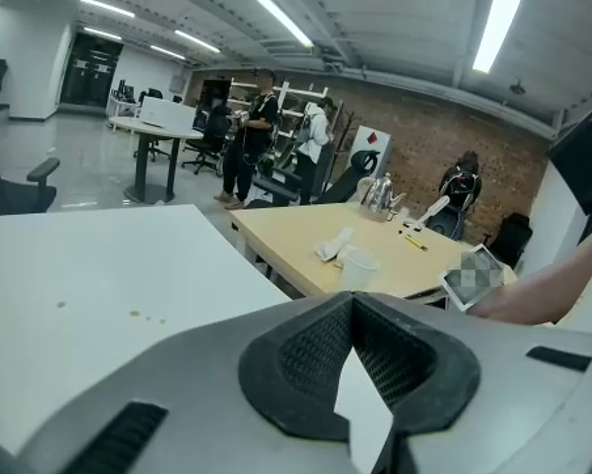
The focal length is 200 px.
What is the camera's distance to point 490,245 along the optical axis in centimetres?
215.6

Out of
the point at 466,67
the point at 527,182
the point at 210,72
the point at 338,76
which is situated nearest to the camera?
the point at 466,67

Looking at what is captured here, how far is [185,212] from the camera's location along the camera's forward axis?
0.485 m

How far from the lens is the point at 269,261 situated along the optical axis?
0.488 m

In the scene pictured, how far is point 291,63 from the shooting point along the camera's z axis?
10.955ft

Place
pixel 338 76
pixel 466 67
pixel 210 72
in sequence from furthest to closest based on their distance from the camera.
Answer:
pixel 210 72
pixel 338 76
pixel 466 67

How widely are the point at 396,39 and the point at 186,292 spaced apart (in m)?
3.434

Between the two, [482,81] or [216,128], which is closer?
[482,81]

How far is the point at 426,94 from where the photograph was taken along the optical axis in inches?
90.55

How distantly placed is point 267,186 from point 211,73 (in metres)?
5.541

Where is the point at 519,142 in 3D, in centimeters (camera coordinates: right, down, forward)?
(344.2, -136.2, 160.4)

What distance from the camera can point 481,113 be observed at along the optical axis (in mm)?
1858

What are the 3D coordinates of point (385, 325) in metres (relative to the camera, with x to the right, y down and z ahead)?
(0.039, 0.042, 0.084)

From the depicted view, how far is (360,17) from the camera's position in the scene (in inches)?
59.94

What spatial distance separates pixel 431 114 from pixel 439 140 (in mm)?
493

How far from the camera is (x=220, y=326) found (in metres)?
0.089

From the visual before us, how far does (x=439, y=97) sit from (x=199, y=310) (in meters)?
3.763

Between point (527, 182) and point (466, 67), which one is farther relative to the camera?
point (527, 182)

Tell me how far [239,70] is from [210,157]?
260.4 centimetres

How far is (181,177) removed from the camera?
274.5 centimetres

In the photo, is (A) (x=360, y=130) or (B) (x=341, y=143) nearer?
(A) (x=360, y=130)

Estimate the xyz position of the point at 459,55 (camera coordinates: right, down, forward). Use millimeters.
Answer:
(1764, -2054, 1147)

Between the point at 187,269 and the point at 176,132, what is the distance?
1.800 m
